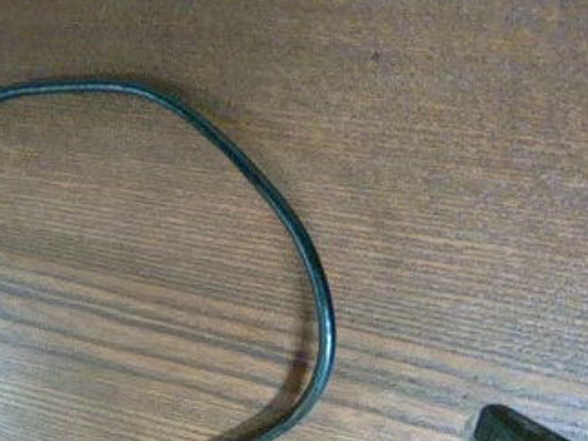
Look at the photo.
The distance from the camera to the spot at pixel column 202, row 394 is 9.0 inches.
The distance from the camera to the spot at pixel column 348, row 174 is 9.0 inches.
The distance from the camera to the spot at pixel column 235, row 219 is 9.1 inches.
